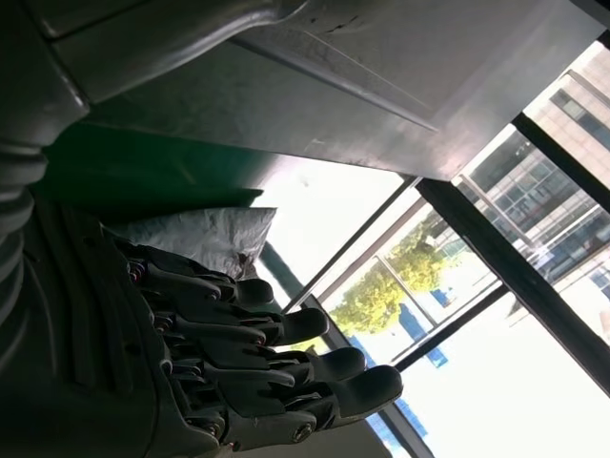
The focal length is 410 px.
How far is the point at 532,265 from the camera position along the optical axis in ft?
8.469

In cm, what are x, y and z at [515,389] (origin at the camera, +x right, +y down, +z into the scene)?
(136.1, 104.0, 260.8)

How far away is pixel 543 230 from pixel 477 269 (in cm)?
47.0

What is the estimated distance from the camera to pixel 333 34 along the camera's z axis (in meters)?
0.202

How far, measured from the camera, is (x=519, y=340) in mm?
2596

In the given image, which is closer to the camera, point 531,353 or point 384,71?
point 384,71

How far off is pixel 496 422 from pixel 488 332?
1.946 feet

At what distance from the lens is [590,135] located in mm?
2460

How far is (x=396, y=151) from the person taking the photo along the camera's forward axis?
18.80 inches

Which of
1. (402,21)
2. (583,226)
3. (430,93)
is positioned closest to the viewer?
(402,21)

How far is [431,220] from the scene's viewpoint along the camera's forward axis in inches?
115.14

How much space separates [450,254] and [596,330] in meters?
0.954

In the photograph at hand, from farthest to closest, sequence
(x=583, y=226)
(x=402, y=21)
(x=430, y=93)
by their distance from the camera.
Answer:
(x=583, y=226), (x=430, y=93), (x=402, y=21)

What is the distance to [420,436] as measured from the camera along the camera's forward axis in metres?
2.910

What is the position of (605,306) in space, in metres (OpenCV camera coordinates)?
(1.781, 0.460, 2.379)

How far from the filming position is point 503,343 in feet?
8.676

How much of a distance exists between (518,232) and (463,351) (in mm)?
883

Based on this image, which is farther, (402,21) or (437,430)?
(437,430)

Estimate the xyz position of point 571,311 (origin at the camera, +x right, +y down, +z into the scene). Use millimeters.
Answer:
(1624, 503, 2455)

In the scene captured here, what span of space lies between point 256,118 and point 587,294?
2.819 metres

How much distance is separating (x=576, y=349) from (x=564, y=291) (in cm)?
34.8

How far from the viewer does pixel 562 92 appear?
99.82 inches
